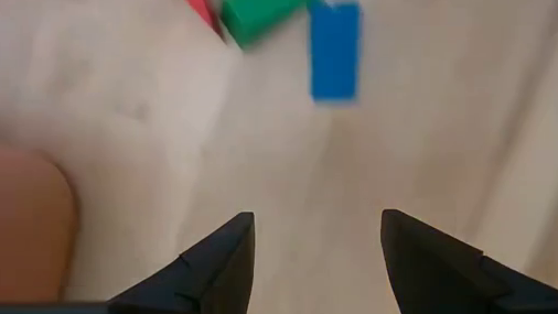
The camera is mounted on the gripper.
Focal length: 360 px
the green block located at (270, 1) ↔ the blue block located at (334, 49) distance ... 1.9 inches
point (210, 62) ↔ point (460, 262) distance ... 8.3 inches
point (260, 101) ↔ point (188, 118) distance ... 2.0 inches
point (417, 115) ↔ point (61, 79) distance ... 9.7 inches
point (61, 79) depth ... 10.0 inches
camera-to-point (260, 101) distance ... 9.6 inches
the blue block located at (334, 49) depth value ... 8.9 inches
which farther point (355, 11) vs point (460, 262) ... point (355, 11)
